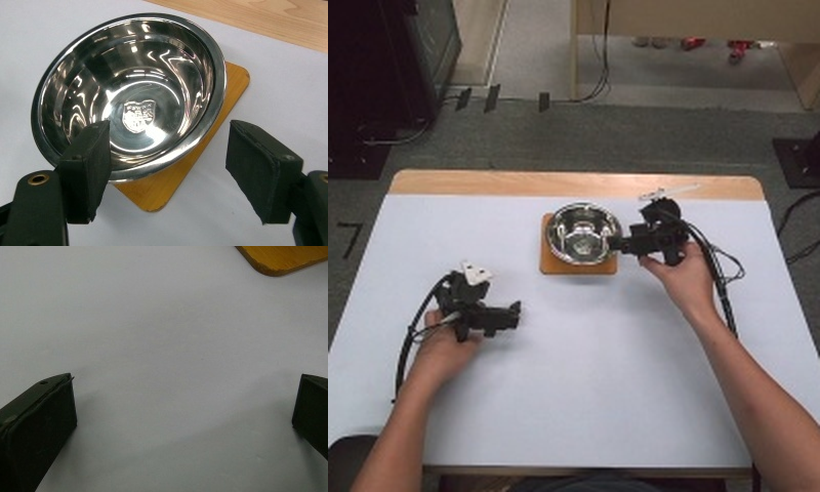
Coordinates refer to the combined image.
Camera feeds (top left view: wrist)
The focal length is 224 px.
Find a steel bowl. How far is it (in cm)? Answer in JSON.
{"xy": [132, 96], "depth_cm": 19.9}
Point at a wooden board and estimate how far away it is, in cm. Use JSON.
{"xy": [175, 179], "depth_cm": 15.9}
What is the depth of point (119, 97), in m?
0.200
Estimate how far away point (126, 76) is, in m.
0.200
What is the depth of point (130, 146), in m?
0.180
